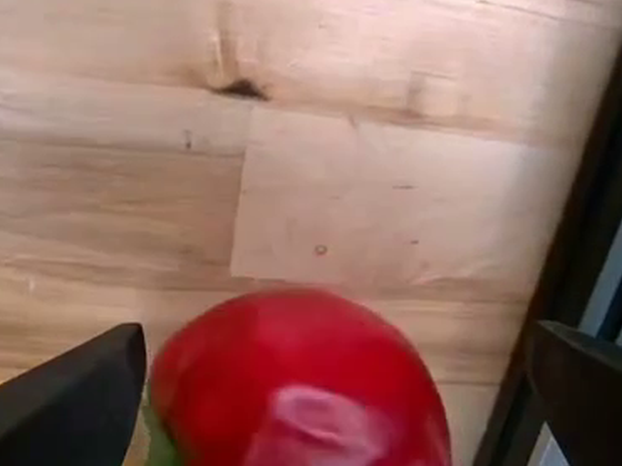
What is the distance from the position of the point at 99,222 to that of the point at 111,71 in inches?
1.42

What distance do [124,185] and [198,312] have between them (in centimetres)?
3.9

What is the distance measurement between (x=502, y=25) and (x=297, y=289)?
3.21 inches

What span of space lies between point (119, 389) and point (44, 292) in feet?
0.191

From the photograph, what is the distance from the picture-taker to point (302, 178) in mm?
137

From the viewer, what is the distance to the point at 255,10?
121mm

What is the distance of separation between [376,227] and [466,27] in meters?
0.053

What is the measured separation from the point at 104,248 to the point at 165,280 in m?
0.017

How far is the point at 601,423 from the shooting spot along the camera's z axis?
0.281 ft

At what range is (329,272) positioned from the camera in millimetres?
147

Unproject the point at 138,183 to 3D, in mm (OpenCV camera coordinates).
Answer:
(-42, -12, 131)

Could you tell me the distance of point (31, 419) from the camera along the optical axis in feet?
0.217

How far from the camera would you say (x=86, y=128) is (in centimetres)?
12.4

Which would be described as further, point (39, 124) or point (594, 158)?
point (594, 158)

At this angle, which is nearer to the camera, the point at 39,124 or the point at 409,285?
the point at 39,124

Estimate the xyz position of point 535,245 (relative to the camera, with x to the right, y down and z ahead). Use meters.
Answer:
(0.063, 0.004, 0.155)

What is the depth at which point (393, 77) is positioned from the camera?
13.1 centimetres

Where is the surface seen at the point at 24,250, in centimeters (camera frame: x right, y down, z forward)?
(-7.1, 0.4, 13.2)

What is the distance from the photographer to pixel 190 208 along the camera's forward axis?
0.135m

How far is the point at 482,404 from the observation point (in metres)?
0.173

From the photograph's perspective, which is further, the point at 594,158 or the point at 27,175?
the point at 594,158
